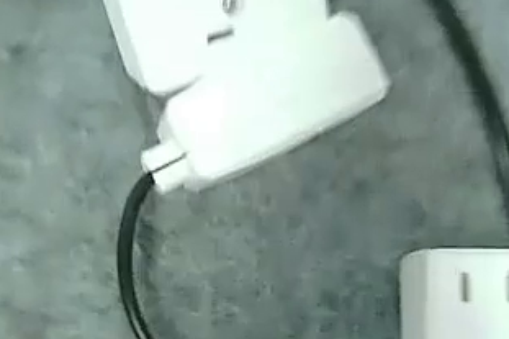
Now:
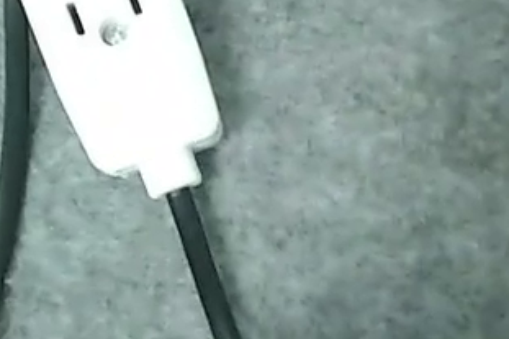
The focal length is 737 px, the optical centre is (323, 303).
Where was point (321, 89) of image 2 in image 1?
out of view
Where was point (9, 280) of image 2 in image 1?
out of view
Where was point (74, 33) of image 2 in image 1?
out of view
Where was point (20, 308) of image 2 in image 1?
out of view
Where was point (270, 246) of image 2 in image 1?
out of view
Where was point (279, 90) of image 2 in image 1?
out of view
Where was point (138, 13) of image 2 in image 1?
out of view
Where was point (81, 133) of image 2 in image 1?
out of view
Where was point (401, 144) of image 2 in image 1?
out of view
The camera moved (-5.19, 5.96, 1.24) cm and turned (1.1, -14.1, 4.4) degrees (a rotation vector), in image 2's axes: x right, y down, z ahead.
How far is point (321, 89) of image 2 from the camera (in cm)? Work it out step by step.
Same point in image 1: out of view, so can't triangulate
Depth by eye: about 16.8 cm
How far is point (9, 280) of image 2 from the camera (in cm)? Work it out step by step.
Same point in image 1: out of view, so can't triangulate
Depth by eye: about 16.3 cm
